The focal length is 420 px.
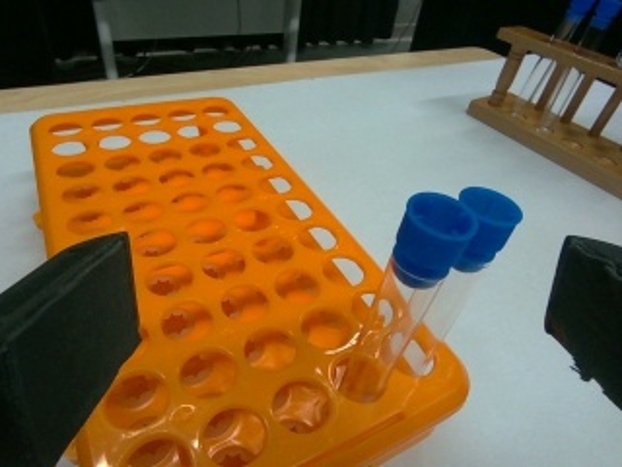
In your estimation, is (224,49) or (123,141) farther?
(224,49)

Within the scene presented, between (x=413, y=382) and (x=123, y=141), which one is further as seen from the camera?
(x=123, y=141)

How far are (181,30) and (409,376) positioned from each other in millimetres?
1797

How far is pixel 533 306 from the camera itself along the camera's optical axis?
24.7 cm

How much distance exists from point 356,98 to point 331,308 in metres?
0.329

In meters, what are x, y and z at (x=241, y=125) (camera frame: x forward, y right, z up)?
(0.270, -0.044, 0.069)

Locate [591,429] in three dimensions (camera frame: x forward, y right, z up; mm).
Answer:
(193, 128, -89)

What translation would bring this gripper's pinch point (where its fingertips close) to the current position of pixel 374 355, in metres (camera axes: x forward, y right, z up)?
(0.014, 0.012, -0.029)

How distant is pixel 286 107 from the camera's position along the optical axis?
1.323ft

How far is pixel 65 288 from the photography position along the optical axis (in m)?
0.065

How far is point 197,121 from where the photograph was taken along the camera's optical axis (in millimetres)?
265

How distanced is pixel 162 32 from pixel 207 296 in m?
1.732

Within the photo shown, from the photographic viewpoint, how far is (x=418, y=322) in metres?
0.116

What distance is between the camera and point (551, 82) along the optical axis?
1.374 feet

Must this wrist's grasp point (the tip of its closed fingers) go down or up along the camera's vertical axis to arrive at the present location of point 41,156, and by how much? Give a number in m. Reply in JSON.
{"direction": "up", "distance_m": 0.047}

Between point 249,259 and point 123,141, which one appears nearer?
point 249,259

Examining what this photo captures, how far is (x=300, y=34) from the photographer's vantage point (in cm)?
231.9

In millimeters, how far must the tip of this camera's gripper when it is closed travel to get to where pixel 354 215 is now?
180

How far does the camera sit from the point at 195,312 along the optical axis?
157 millimetres

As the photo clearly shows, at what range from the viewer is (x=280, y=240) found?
191mm

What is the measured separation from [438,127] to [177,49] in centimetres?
199.4

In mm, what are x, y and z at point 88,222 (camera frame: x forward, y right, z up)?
(184, -99, 5)

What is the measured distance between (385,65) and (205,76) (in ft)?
0.843

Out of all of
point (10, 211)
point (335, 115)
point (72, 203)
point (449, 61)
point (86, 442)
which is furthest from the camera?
point (449, 61)

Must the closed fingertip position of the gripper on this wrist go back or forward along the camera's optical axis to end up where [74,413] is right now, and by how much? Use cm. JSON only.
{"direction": "back", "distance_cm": 4.7}

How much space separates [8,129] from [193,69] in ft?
6.013

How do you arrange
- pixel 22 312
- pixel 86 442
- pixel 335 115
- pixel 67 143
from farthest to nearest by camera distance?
1. pixel 335 115
2. pixel 67 143
3. pixel 86 442
4. pixel 22 312
